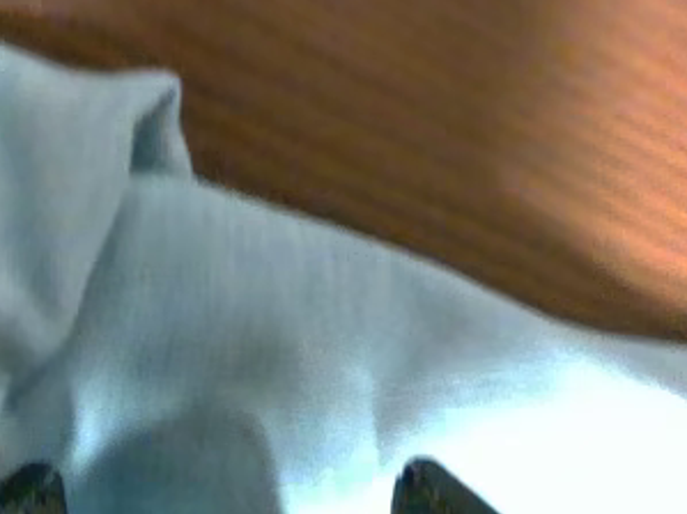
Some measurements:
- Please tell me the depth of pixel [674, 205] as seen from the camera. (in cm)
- 13.4 centimeters
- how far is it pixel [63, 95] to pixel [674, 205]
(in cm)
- 10.1 centimeters
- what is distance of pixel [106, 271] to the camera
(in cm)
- 10.0 centimeters
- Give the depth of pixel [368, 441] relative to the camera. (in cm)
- 12.2 centimeters
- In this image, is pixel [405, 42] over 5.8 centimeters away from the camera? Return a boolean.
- True
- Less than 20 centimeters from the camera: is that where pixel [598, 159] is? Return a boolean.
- True
